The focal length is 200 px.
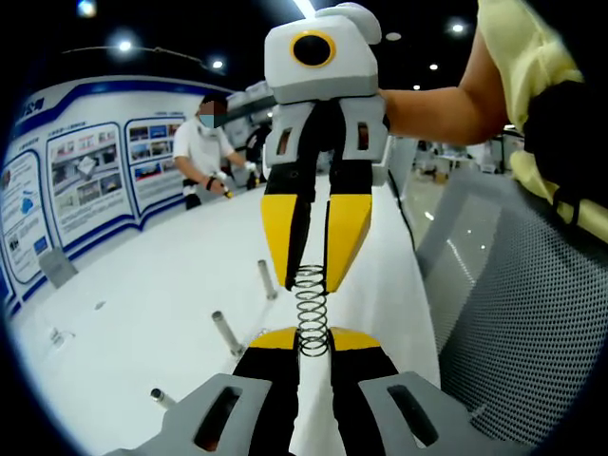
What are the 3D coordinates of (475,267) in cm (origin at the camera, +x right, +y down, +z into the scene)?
(23.7, 4.8, 21.0)

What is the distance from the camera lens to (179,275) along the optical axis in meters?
0.36

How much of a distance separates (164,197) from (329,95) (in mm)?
2520

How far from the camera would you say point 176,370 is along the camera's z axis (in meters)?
0.15

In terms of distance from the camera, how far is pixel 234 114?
2413mm

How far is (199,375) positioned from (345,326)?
171mm

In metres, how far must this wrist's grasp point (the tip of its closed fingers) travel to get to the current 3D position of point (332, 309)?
0.13

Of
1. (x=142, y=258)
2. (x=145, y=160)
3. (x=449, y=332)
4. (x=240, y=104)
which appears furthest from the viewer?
(x=240, y=104)

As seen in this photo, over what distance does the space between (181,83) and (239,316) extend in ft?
10.34

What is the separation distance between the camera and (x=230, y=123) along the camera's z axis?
2.54 m

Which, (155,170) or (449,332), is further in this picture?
(155,170)

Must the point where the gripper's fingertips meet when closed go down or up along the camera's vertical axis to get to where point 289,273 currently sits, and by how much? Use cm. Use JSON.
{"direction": "up", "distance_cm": 4.0}

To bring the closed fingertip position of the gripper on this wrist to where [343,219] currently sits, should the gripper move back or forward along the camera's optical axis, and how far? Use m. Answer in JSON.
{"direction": "back", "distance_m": 0.025}

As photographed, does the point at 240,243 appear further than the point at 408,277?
Yes

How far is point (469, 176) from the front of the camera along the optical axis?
0.751 ft

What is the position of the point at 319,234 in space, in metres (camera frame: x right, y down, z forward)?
(0.025, 0.002, 0.462)

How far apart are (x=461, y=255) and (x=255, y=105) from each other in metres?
2.78

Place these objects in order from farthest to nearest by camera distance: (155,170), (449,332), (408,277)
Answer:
(155,170) > (408,277) > (449,332)

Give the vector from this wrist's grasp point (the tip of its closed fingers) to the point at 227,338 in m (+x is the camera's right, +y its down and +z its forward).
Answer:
(-0.083, 0.045, 0.051)

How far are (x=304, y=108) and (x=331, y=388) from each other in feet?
0.74

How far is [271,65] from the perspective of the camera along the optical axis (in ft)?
0.31

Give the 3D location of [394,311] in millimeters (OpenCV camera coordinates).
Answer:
(102, 92, 211)

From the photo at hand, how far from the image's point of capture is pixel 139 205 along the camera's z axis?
1.59 metres

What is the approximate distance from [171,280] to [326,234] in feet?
1.28

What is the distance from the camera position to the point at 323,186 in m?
1.05

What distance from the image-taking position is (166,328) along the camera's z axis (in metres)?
0.21

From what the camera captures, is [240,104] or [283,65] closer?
[283,65]
